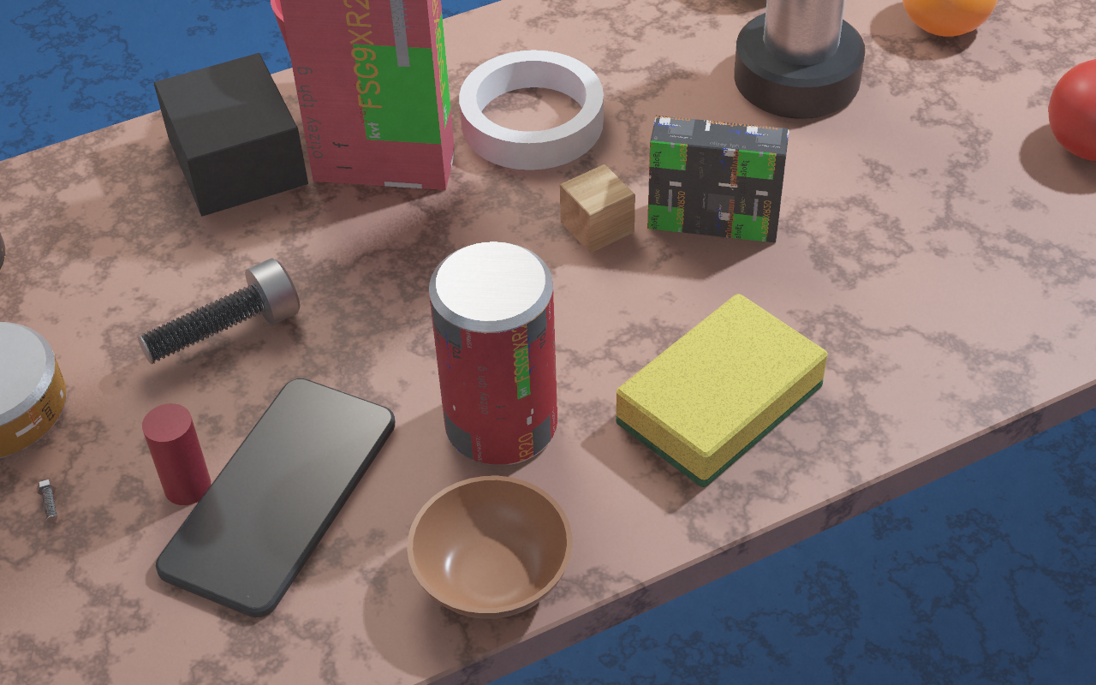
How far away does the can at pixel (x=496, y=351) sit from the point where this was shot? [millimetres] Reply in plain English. Roughly 829 millimeters from the viewpoint.
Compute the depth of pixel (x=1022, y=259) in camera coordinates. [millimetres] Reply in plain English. The camera is 1007 millimeters from pixel (x=1022, y=259).
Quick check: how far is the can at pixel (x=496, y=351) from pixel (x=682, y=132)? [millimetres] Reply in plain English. approx 232 millimeters
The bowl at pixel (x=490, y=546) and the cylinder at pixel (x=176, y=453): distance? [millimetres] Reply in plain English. I get 178 millimeters.
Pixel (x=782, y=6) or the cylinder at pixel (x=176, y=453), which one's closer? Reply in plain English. The cylinder at pixel (x=176, y=453) is closer to the camera.
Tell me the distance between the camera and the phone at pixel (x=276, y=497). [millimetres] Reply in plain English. I'd estimate 886 millimeters.
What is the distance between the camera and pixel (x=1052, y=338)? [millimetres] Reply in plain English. Its depth is about 962 millimeters.
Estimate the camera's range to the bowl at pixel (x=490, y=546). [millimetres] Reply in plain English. 866 millimeters from the camera.
